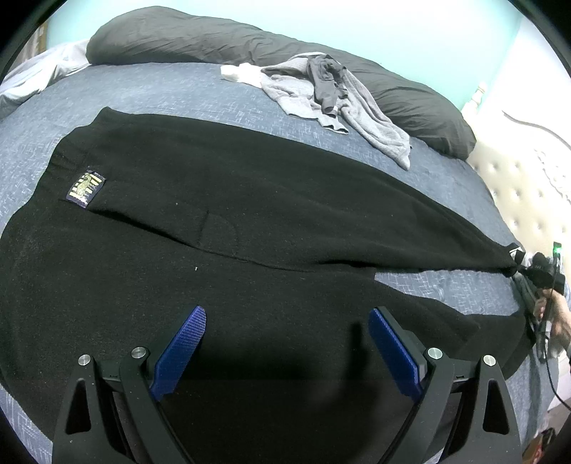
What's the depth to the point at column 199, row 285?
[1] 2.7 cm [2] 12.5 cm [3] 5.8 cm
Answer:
2
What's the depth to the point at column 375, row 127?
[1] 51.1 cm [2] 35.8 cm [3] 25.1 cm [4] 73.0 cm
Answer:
1
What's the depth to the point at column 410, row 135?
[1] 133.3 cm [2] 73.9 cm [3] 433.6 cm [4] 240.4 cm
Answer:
2
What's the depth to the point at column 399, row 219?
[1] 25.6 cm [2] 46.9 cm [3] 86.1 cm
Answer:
1
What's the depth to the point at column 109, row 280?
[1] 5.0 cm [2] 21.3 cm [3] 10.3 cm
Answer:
3
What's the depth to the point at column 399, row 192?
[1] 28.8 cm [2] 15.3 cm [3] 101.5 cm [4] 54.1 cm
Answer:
1
